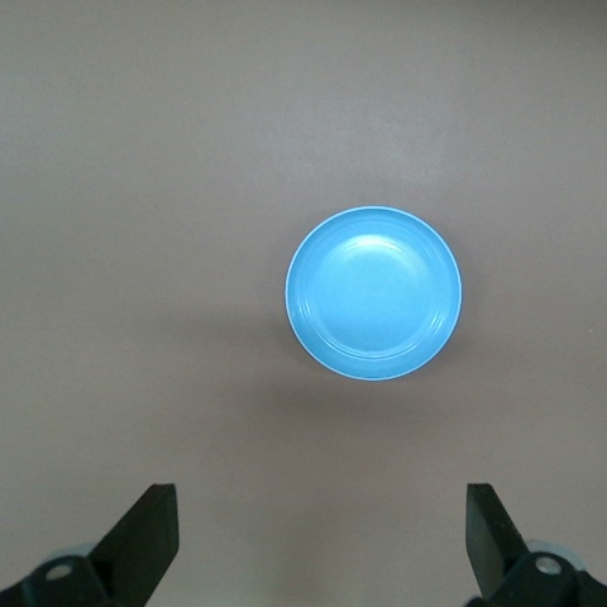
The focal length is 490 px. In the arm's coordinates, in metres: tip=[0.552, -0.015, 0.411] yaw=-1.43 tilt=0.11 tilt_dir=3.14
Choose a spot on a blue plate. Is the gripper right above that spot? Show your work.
Blue plate: pixel (373, 287)
Where the gripper would land: (350, 294)
Offset right in the image ≈ 0.027 m
Offset up in the image ≈ 0.007 m
Image right, in the arm's axes = (cos(yaw), sin(yaw)) = (cos(-1.43), sin(-1.43)) = (0.140, -0.990)
Image up, in the arm's axes = (-sin(yaw), cos(yaw)) = (0.990, 0.140)
Move = offset right · image right + offset up · image up = 0.027 · (0.140, -0.990) + 0.007 · (0.990, 0.140) = (0.011, -0.026) m
Target = tip + move = (0.552, -0.015) + (0.011, -0.026) = (0.563, -0.041) m
Length of the move = √(0.011² + (-0.026)²) = 0.028 m
Lined up (within 0.02 m)? 0.028 ≥ 0.02, so no
